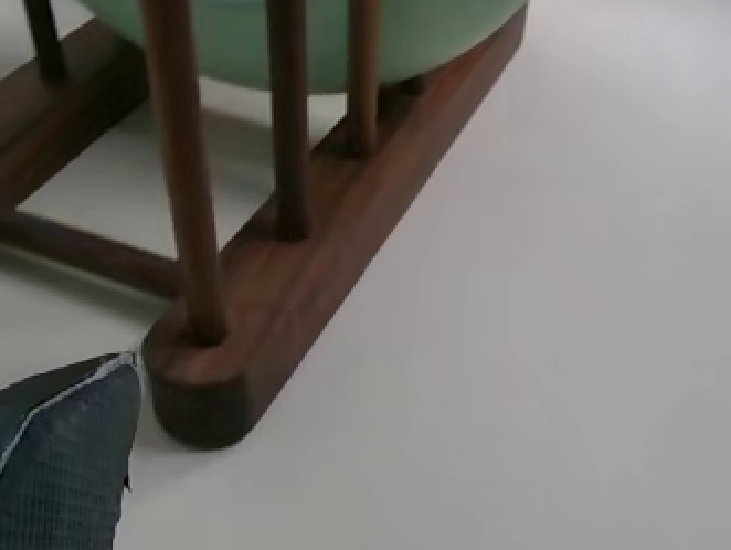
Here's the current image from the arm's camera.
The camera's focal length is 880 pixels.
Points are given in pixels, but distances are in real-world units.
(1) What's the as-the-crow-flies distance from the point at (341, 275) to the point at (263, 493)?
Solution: Roughly 0.062m in a straight line.
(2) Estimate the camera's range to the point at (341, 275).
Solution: Approximately 0.217m.
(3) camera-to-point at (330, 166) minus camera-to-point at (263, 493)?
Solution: By about 0.054m.
